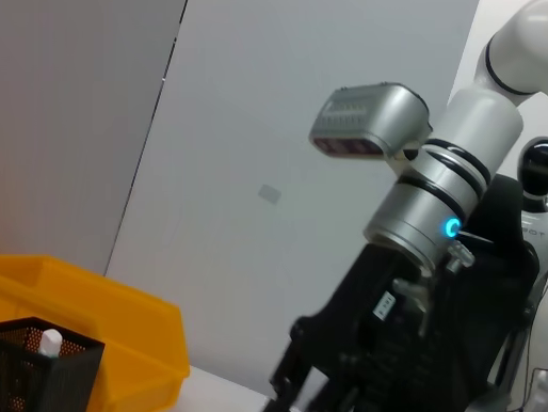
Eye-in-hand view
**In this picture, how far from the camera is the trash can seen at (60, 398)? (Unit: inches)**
19.0 in

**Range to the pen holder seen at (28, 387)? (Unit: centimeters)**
46.5 cm

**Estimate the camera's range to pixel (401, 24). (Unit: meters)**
0.880 m

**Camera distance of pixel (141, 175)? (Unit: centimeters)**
93.9 cm

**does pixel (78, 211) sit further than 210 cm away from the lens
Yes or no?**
No

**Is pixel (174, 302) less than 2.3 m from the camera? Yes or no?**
Yes

